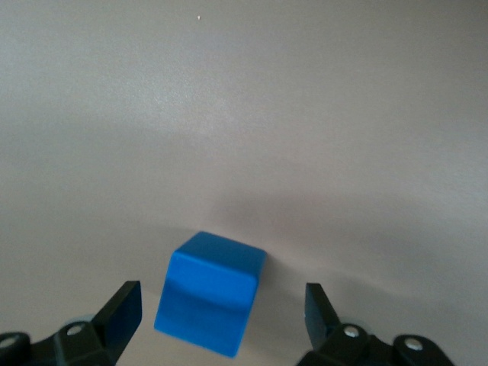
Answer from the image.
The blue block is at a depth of 6.1in.
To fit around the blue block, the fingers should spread 1.9in.
